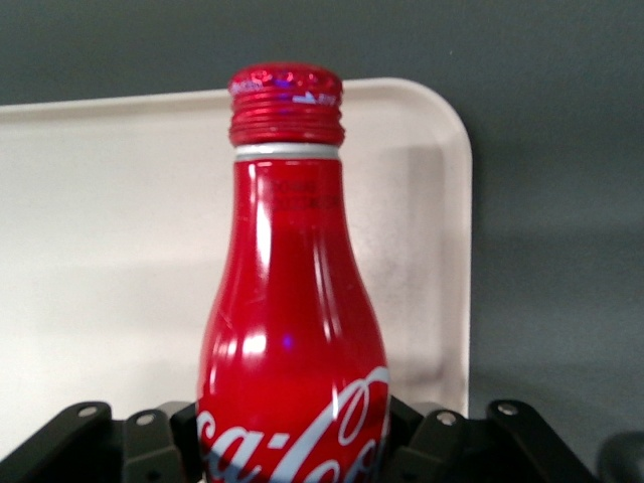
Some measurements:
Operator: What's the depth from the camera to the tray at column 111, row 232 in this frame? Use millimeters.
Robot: Roughly 204 millimeters.
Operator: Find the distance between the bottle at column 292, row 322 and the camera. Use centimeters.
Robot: Roughly 8.9 centimeters.
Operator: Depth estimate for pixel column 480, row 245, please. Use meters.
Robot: Roughly 0.174 meters.
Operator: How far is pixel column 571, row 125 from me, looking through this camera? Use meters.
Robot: Roughly 0.166 meters.
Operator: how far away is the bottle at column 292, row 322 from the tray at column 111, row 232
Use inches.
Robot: Roughly 6.2 inches.
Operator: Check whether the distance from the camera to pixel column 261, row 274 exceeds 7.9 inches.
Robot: No.
